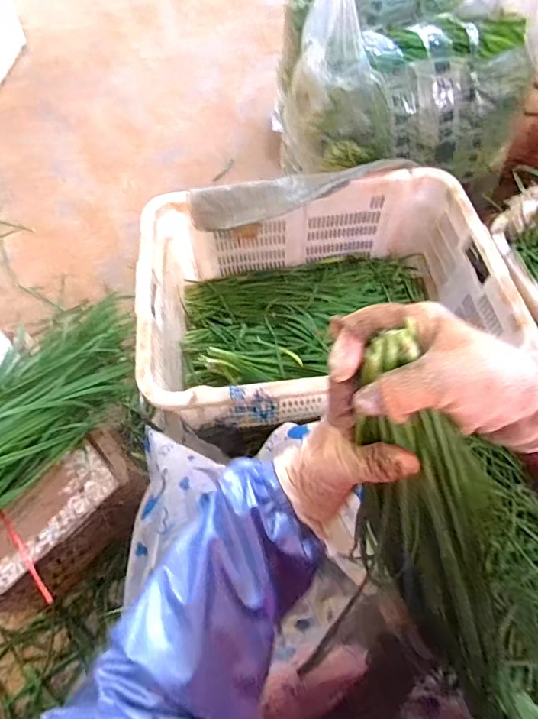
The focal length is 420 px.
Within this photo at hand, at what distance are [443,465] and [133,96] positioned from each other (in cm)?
168.5

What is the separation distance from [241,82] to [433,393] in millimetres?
1562

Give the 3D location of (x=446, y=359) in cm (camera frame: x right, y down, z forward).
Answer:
(11.0, -0.2, 26.8)

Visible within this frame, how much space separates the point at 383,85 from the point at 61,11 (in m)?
1.697

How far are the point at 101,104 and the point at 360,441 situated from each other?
5.479 ft

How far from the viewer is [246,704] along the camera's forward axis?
306mm

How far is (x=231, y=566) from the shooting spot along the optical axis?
31.7 centimetres

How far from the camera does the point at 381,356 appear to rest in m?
0.283

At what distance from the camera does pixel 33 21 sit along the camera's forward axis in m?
1.565

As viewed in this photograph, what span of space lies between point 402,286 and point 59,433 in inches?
30.32

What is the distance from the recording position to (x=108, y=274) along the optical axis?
1147 mm

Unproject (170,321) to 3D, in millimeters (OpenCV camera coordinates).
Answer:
(-212, -86, 902)

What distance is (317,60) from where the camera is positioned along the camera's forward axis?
2.521 feet

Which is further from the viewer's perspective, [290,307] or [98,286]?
[98,286]

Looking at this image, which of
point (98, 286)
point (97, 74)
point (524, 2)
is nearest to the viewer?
point (524, 2)

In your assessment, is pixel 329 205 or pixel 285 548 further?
pixel 329 205

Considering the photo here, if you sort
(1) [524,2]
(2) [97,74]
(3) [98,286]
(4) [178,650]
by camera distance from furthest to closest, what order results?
(2) [97,74] → (3) [98,286] → (1) [524,2] → (4) [178,650]

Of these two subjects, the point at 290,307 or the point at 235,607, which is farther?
the point at 290,307

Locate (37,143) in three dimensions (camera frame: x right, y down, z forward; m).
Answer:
(-0.802, -0.746, 1.354)

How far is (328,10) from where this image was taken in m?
0.689

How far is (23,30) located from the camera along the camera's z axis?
150.8 cm

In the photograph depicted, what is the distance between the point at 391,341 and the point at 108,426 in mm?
830

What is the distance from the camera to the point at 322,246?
1.030 m
